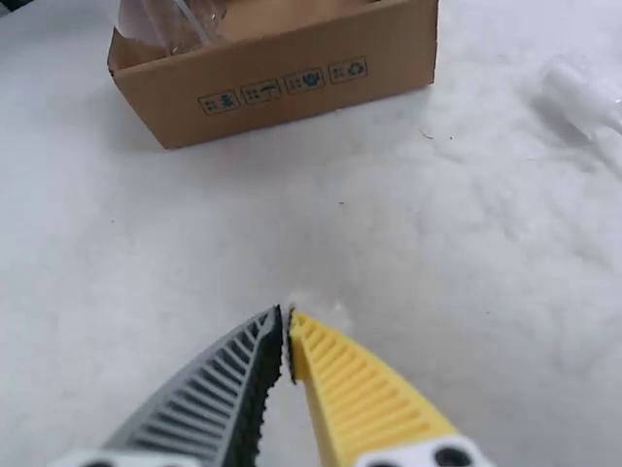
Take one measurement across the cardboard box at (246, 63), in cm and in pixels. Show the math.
Physical size ≈ 17.3 cm
Endpoints: (123, 93), (436, 18)
Size in the image = √((436 − 123)² + (93 − 18)²) = 322 px
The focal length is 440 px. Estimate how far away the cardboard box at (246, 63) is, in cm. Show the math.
Distance from the camera = focal length × physical size / size in the image = 440 × 17.3 / 322 = 23.6 cm
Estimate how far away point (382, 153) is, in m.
0.242
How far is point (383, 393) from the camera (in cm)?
9.6
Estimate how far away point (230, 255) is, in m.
0.233
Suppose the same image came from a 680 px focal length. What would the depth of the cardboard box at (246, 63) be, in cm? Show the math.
Distance from the camera = focal length × physical size / size in the image = 680 × 17.3 / 322 = 36.5 cm
